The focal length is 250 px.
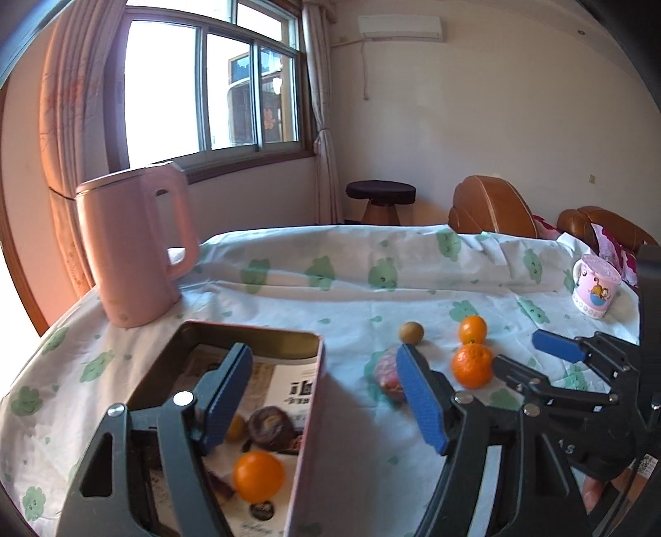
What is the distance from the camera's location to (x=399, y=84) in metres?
1.76

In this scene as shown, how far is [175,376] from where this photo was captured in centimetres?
21.3

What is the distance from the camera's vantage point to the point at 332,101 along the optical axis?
6.690 ft

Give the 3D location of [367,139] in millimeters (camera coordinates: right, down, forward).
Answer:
(432, -1396, 2146)

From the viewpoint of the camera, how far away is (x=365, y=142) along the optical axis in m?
2.17

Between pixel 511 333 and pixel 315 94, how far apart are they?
2.30 m

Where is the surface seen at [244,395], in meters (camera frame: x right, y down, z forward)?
(-0.073, 0.104, 0.209)

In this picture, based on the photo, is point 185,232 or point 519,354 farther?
point 185,232

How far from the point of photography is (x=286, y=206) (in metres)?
1.91

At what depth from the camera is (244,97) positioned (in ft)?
4.39

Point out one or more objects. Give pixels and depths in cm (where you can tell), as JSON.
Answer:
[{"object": "pink tin box", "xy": [308, 413]}, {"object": "pink kettle", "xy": [132, 244], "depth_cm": 26.3}, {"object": "mandarin", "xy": [472, 364], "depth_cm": 19.1}, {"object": "brownish-green fruit", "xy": [411, 331], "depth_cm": 25.5}, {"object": "orange fruit", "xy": [258, 475], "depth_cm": 12.3}, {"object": "pink cartoon cup", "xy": [595, 285]}]

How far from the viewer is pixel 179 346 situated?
0.22 m

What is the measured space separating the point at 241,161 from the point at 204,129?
0.32 m

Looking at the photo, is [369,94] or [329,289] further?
[369,94]

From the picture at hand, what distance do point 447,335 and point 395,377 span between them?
0.12 m

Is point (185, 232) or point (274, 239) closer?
point (185, 232)

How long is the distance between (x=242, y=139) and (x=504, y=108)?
235.4cm

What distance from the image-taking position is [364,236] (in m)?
0.38
